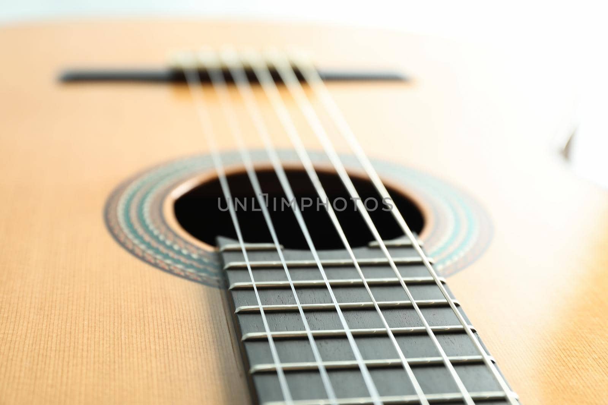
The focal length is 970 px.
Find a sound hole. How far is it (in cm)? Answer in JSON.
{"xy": [317, 218], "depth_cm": 35.0}
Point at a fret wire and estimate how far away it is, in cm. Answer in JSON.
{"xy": [368, 362], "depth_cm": 23.1}
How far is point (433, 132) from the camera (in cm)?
36.5
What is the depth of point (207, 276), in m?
0.27
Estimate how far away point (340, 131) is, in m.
0.36
